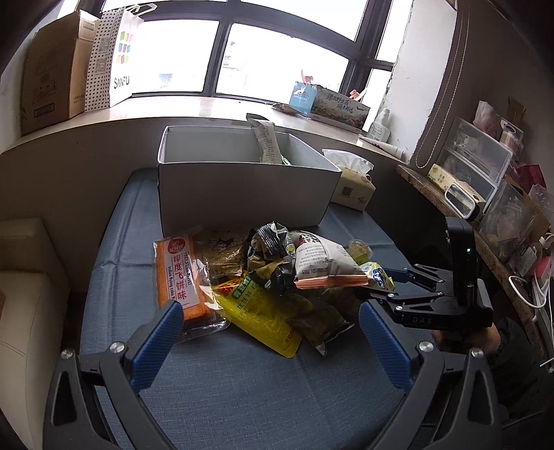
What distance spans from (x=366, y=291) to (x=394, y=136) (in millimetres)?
838

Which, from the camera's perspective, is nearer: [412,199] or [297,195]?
[297,195]

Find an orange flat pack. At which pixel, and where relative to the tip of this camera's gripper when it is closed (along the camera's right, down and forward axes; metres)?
(180, 273), offset (-0.107, 0.005, 0.099)

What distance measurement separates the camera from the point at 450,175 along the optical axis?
579 millimetres

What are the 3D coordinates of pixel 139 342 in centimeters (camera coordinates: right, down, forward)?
(-5.6, 4.3, 6.8)

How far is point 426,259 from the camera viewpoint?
1.126 m

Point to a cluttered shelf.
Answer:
(485,180)

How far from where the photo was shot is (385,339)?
0.078 metres

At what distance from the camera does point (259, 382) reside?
182 millimetres

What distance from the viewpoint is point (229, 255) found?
0.875ft

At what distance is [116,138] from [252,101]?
0.702 meters

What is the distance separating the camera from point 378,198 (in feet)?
2.530

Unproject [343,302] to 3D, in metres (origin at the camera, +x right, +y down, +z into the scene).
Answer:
(0.085, 0.076, 0.240)

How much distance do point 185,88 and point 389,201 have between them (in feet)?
3.491

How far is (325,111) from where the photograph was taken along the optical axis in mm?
770

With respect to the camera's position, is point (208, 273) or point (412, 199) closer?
point (208, 273)

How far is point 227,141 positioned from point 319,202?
0.239m

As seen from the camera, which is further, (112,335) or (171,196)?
(171,196)

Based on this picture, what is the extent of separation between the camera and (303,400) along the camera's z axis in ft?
0.572
